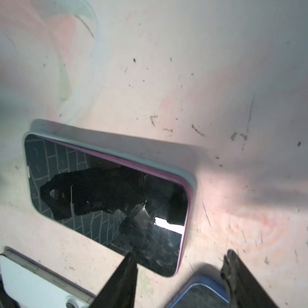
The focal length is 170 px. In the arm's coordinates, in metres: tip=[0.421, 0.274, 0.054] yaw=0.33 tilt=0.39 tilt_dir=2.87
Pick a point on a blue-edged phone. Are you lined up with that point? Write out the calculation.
Blue-edged phone: at (202, 293)
Where the gripper would land: (192, 222)
Gap right in the picture: about 0.010 m
Gap up in the picture: about -0.051 m
Picture right, in the arm's axes = (cos(yaw), sin(yaw)) = (cos(0.33), sin(0.33)) = (0.946, 0.324)
Picture up, in the arm's axes = (-sin(yaw), cos(yaw)) = (-0.324, 0.946)
Move = gap right * picture right + gap up * picture up = 0.010 * (0.946, 0.324) + (-0.051) * (-0.324, 0.946) = (0.026, -0.045) m
Target = tip + move = (0.421, 0.274) + (0.026, -0.045) = (0.447, 0.229) m
Distance to move = sqrt(0.026^2 + (-0.045)^2) = 0.052 m
Lined up (within 0.02 m)? 0.052 >= 0.02, so no
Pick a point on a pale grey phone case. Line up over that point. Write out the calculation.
Pale grey phone case: at (114, 153)
Where the gripper would land: (192, 222)
Gap right in the picture: about -0.062 m
Gap up in the picture: about 0.044 m
Picture right, in the arm's axes = (cos(yaw), sin(yaw)) = (cos(0.33), sin(0.33)) = (0.946, 0.324)
Picture up, in the arm's axes = (-sin(yaw), cos(yaw)) = (-0.324, 0.946)
Move = gap right * picture right + gap up * picture up = -0.062 * (0.946, 0.324) + 0.044 * (-0.324, 0.946) = (-0.073, 0.022) m
Target = tip + move = (0.421, 0.274) + (-0.073, 0.022) = (0.348, 0.296) m
Distance to move = sqrt((-0.073)^2 + 0.022^2) = 0.076 m
Lined up to begin with (within 0.02 m)? 0.076 >= 0.02, so no
